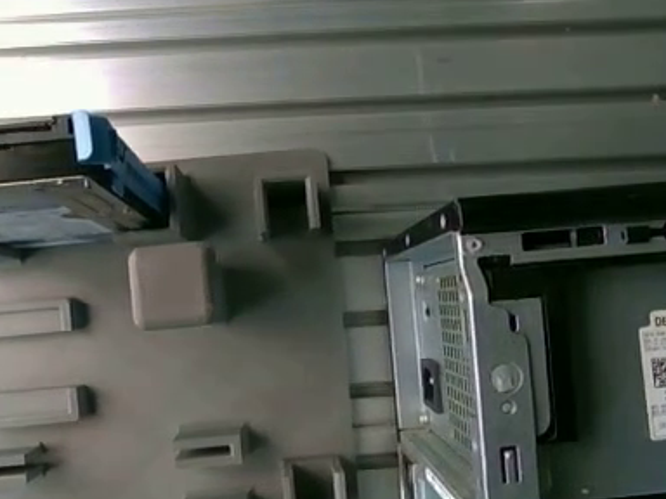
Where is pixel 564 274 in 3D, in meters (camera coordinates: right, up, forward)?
(0.074, -0.008, 0.223)

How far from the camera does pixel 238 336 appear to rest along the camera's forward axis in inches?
14.62

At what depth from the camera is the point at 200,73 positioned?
1.275 feet

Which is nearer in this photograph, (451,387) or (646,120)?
(451,387)

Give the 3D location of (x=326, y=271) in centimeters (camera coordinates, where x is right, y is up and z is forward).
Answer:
(-0.4, -1.2, 37.9)

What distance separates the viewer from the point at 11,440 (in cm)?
35.7

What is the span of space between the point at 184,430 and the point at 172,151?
15.4 cm

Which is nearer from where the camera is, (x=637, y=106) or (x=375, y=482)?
(x=375, y=482)

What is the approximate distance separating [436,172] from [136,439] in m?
0.222

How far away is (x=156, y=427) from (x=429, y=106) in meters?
0.234

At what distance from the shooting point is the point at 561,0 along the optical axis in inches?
15.96

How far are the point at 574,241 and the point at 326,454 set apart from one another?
20.3 cm

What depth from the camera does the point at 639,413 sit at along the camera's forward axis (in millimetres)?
228

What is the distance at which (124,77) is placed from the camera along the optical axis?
1.265 feet

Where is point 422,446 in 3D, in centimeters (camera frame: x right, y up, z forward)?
(4.3, -9.5, 32.7)

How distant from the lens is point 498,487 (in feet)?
0.683

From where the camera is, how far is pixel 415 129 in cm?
39.4

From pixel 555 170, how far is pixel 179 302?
25.0cm

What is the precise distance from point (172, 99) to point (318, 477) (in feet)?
0.730

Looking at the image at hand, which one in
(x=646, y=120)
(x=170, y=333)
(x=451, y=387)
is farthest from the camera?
(x=646, y=120)

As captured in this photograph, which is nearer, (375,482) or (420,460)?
(420,460)

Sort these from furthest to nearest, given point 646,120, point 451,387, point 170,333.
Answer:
point 646,120 > point 170,333 > point 451,387

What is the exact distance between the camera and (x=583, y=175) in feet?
1.304
